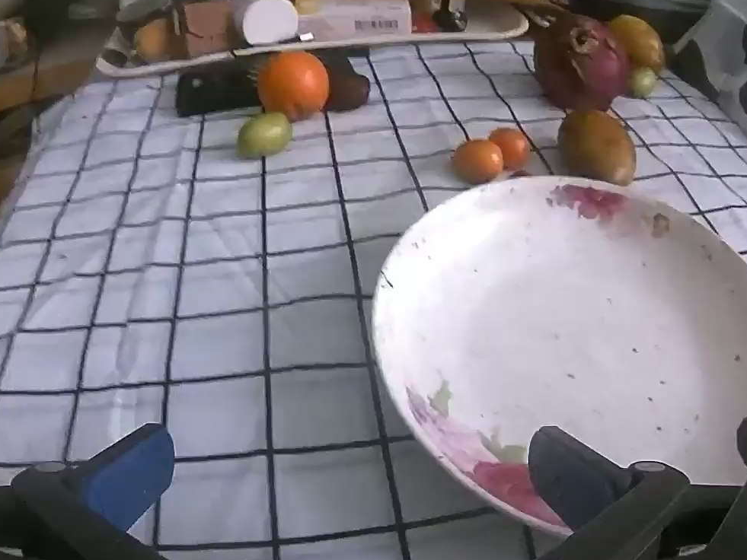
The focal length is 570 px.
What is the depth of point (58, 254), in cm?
31.2
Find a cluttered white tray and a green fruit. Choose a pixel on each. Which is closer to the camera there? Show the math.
Cluttered white tray: at (493, 19), depth ~ 52.1 cm
Green fruit: at (265, 136), depth ~ 35.7 cm
Compare the depths: 35.7 < 52.1
Answer: green fruit
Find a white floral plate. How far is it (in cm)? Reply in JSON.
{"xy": [582, 307], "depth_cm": 26.3}
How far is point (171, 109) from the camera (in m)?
0.427
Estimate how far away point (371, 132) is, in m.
0.387
